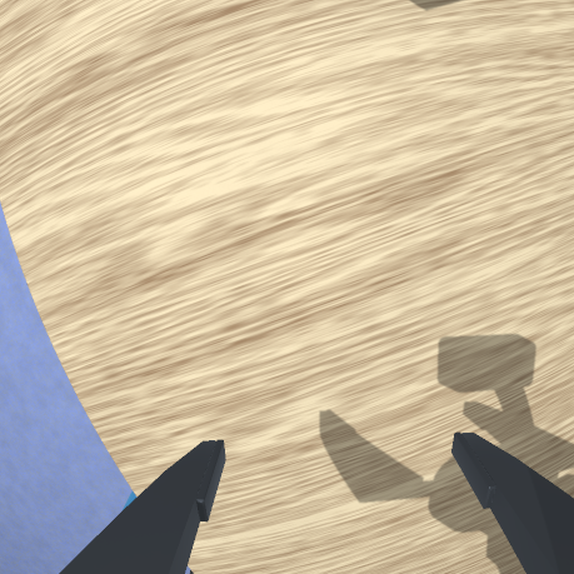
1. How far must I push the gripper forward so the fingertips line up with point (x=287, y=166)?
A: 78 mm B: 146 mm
A: 78 mm
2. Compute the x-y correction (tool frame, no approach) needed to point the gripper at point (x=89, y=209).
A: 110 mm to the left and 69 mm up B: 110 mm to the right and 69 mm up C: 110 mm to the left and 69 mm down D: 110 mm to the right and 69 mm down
A: 110 mm to the left and 69 mm up
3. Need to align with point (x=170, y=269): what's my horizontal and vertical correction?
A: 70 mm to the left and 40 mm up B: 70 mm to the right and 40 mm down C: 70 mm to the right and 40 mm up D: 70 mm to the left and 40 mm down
A: 70 mm to the left and 40 mm up
